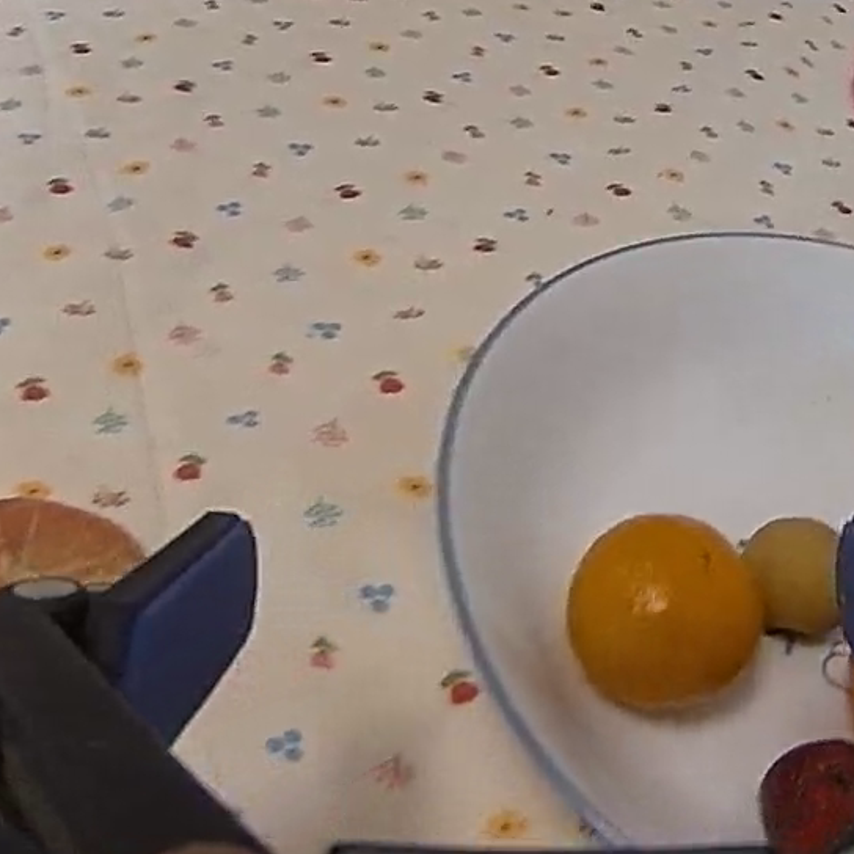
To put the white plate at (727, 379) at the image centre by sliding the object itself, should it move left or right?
left
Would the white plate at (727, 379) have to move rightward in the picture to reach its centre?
no
